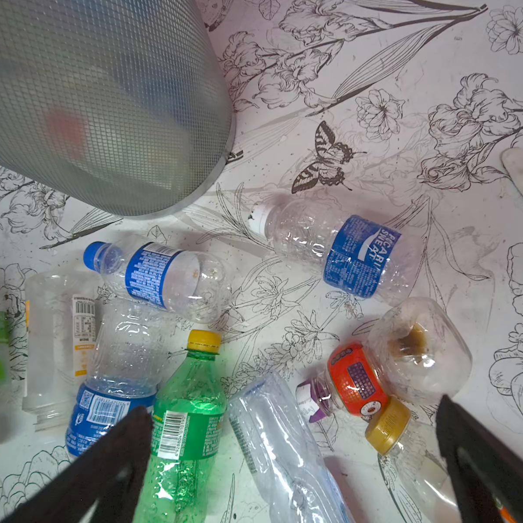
(1) Which horizontal direction in the frame leads the green bottle to the blue label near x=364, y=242?
Solution: Right.
(2) To bring the blue label over to the green bottle, does the robot need to move it down or up in the image?
Solution: Down.
